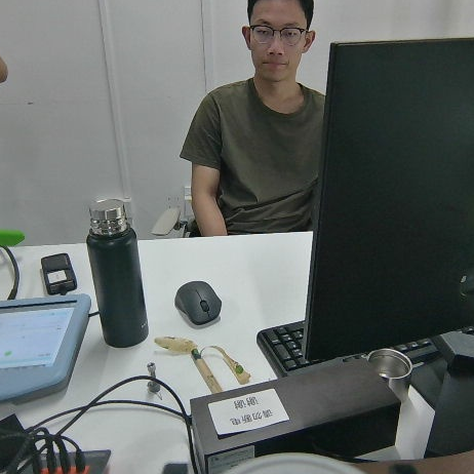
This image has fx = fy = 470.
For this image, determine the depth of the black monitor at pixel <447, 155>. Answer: The depth is 425 mm.
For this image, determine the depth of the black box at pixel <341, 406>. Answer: The depth is 529 mm.
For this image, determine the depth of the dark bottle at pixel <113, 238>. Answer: The depth is 667 mm.
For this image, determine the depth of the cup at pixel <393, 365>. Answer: The depth is 631 mm.
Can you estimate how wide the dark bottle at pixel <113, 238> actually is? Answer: That'd be about 69 mm.
